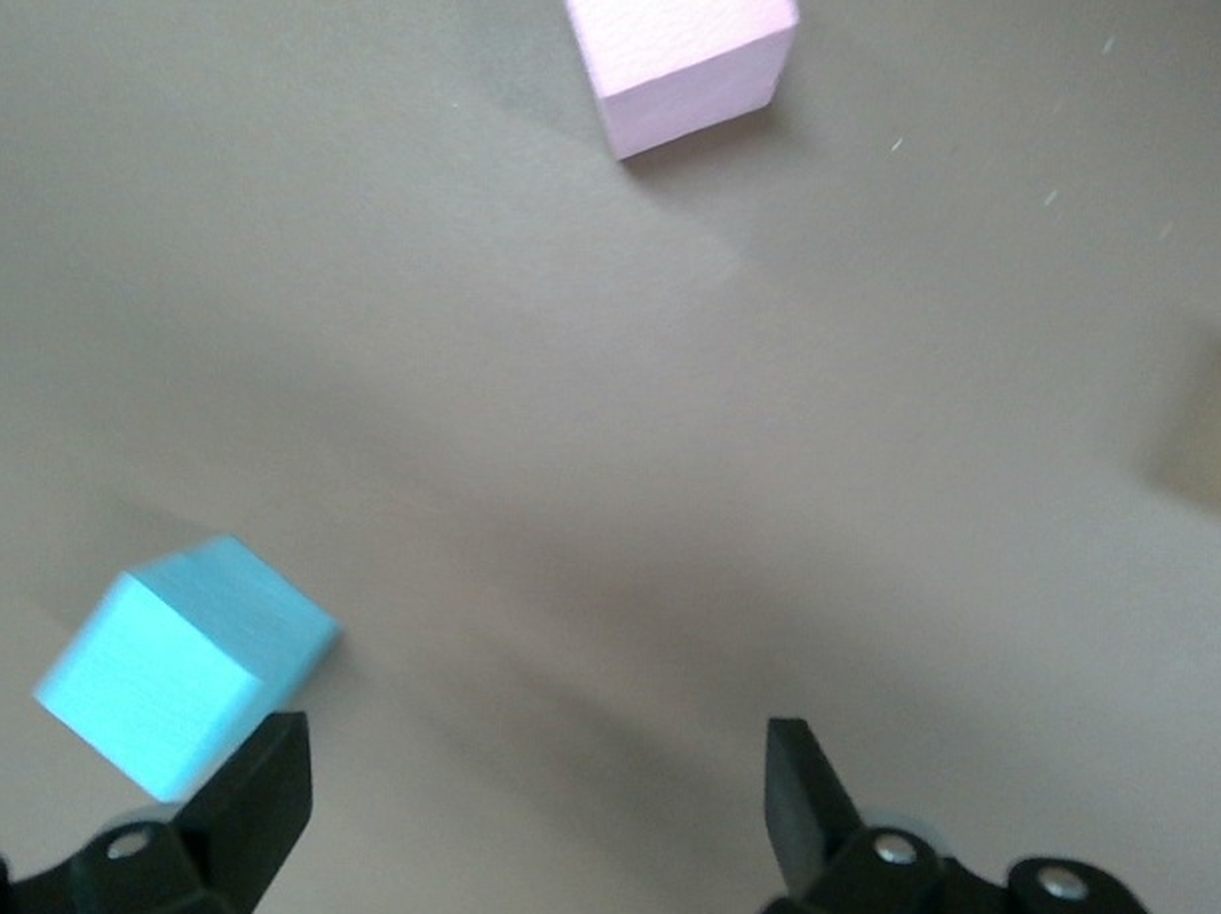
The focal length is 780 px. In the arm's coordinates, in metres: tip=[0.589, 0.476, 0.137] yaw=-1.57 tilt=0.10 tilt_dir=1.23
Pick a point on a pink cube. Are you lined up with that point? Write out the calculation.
Pink cube: at (674, 47)
Spot straight below the gripper: (602, 571)
Offset right in the picture ≈ 0.029 m
Offset up in the picture ≈ 0.173 m
Picture right, in the arm's axes = (cos(yaw), sin(yaw)) = (cos(-1.57), sin(-1.57)) = (0.001, -1.000)
Picture up, in the arm's axes = (-sin(yaw), cos(yaw)) = (1.000, 0.001)
Move = offset right × picture right + offset up × picture up = 0.029 × (0.001, -1.000) + 0.173 × (1.000, 0.001) = (0.173, -0.029) m
Target = tip + move = (0.589, 0.476) + (0.173, -0.029) = (0.762, 0.447) m
Length of the move = √(0.173² + (-0.029)²) = 0.175 m
Lined up (within 0.02 m)? 0.175 ≥ 0.02, so no
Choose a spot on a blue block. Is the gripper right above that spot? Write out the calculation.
Blue block: at (183, 662)
Spot straight below the gripper: (602, 571)
Offset right in the picture ≈ -0.138 m
Offset up in the picture ≈ -0.019 m
Picture right, in the arm's axes = (cos(yaw), sin(yaw)) = (cos(-1.57), sin(-1.57)) = (0.001, -1.000)
Picture up, in the arm's axes = (-sin(yaw), cos(yaw)) = (1.000, 0.001)
Move = offset right × picture right + offset up × picture up = -0.138 × (0.001, -1.000) + (-0.019) × (1.000, 0.001) = (-0.019, 0.138) m
Target = tip + move = (0.589, 0.476) + (-0.019, 0.138) = (0.570, 0.614) m
Length of the move = √((-0.019)² + 0.138²) = 0.139 m
Lined up (within 0.02 m)? 0.139 ≥ 0.02, so no
